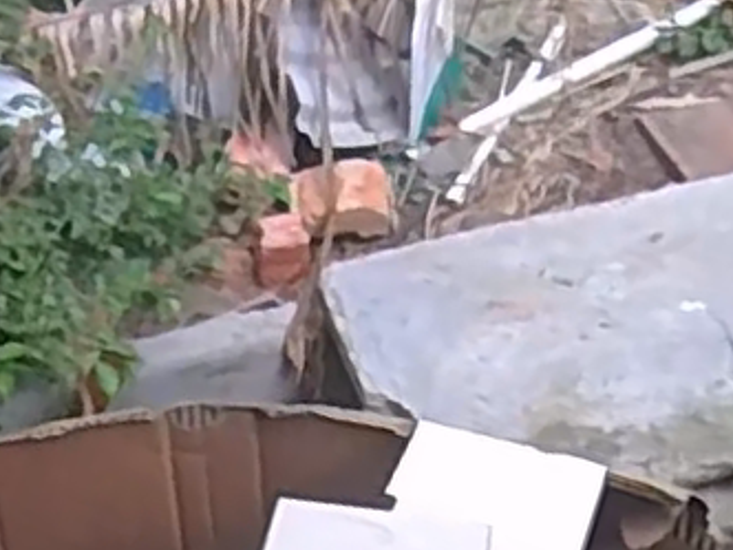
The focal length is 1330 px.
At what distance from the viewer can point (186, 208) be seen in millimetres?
2042

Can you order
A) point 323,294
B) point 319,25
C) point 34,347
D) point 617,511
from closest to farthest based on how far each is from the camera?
point 617,511 → point 34,347 → point 323,294 → point 319,25

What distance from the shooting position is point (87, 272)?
5.910 feet

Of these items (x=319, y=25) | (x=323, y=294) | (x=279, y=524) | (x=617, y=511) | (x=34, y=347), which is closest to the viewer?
(x=279, y=524)

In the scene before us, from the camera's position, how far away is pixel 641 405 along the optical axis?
162.7cm

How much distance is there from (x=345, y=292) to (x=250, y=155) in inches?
17.19

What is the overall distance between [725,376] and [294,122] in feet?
2.661

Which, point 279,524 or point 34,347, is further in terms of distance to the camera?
point 34,347

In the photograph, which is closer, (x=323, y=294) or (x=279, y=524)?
(x=279, y=524)

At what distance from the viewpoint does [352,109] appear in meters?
2.179

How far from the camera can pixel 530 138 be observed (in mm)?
2270

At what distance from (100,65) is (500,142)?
26.20 inches

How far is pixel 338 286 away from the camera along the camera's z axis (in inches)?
72.02

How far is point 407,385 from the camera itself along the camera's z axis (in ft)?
5.525

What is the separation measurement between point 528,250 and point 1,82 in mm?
784

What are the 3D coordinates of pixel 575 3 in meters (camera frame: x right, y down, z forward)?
(0.390, -0.507, 2.537)

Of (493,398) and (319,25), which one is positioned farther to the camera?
(319,25)

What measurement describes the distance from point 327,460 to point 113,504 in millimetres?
149

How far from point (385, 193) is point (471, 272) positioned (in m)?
0.305

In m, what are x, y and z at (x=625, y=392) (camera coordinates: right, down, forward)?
(0.319, 0.145, 1.641)

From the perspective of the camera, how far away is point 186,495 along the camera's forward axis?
895mm

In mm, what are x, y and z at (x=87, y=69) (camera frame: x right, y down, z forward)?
(-432, -316, 2055)

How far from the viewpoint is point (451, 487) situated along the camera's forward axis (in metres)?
0.772
